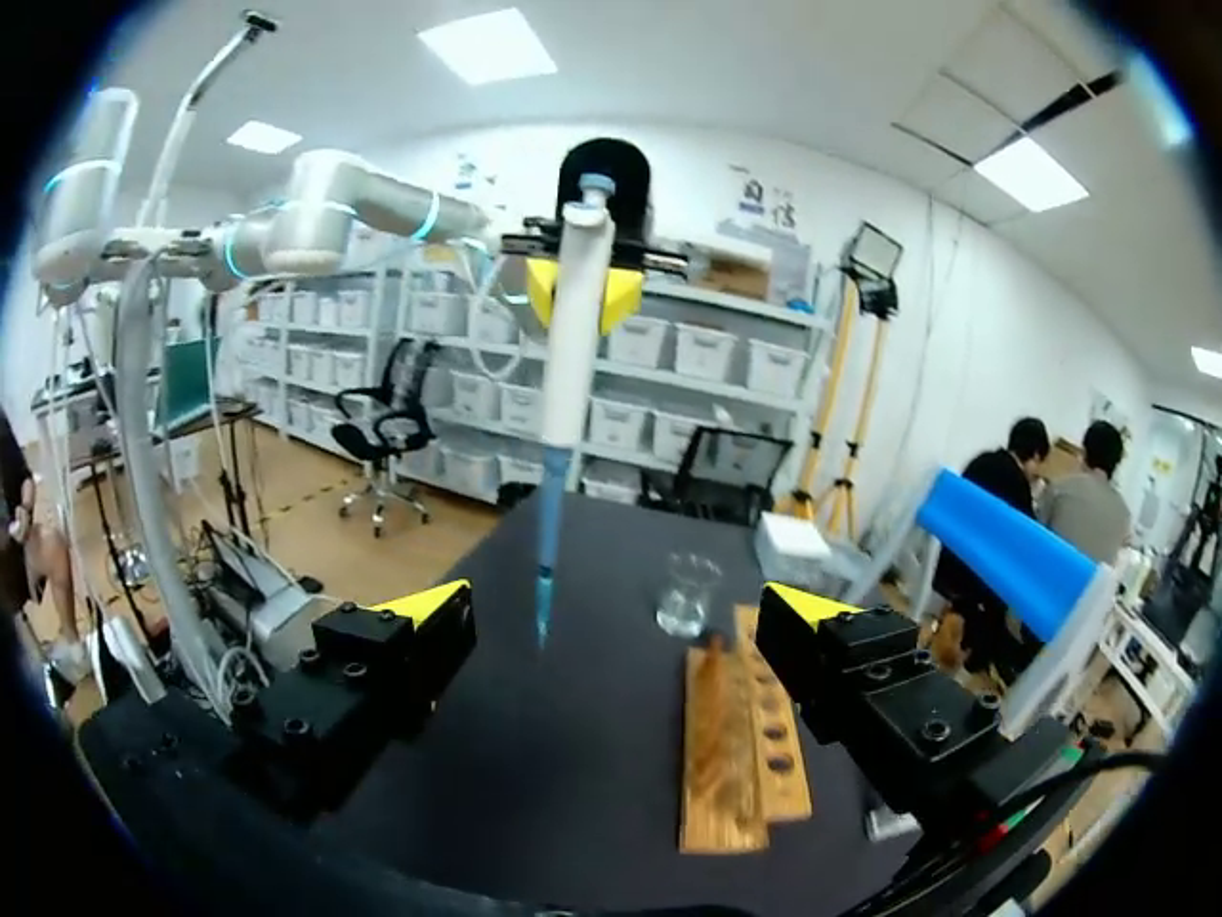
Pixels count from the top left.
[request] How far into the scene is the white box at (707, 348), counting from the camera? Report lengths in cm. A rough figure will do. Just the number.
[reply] 181
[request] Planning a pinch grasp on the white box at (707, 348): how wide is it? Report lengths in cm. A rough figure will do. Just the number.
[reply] 26
